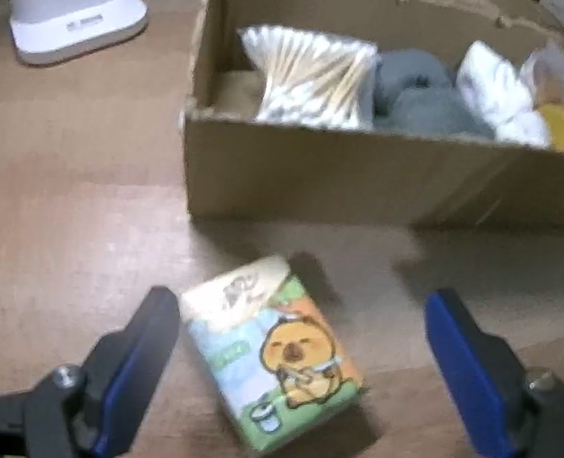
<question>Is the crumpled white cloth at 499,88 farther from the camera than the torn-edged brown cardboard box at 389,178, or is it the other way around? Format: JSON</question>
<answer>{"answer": "crumpled white cloth"}</answer>
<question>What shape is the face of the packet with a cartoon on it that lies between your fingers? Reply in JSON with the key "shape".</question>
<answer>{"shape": "rectangle"}</answer>
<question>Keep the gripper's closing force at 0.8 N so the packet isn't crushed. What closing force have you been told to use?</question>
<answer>I've been told to use a closing force of 0.8 N.</answer>
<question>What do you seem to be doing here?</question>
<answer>I seem to be reaching to pick up the small packet with the cartoon animal on it.</answer>
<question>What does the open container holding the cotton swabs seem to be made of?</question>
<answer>It seems to be made of brown cardboard.</answer>
